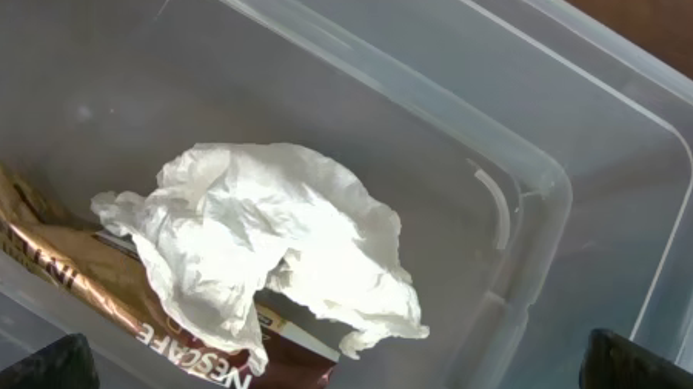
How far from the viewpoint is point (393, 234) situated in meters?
0.19

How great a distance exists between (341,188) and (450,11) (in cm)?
7.4

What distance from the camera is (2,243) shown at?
0.618 ft

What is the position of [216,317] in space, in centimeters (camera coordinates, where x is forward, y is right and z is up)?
(18.4, -4.8, -4.5)

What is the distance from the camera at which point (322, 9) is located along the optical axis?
0.763 ft

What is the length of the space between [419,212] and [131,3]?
0.562ft

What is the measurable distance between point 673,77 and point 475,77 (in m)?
0.08

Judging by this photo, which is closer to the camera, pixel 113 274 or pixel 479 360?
pixel 113 274

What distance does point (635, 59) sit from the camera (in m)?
0.15

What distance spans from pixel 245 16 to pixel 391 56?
0.07m

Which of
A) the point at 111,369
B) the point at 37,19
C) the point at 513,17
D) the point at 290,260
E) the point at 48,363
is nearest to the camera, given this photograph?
the point at 48,363

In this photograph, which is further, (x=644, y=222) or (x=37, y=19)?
(x=37, y=19)

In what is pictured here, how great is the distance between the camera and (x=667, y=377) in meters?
0.07

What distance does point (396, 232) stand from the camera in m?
0.20

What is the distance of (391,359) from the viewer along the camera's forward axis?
0.731ft

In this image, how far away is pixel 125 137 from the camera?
8.92 inches

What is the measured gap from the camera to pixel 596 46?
15.4cm

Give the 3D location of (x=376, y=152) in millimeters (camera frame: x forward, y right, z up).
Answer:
(238, 14, 20)

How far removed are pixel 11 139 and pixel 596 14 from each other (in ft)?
0.99

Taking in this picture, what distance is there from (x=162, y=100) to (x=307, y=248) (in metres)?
0.11

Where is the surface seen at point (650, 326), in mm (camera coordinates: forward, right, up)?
(145, 88, -38)

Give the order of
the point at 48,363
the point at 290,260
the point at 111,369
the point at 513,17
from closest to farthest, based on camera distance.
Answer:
the point at 48,363
the point at 513,17
the point at 290,260
the point at 111,369

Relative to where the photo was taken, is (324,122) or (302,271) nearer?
(302,271)
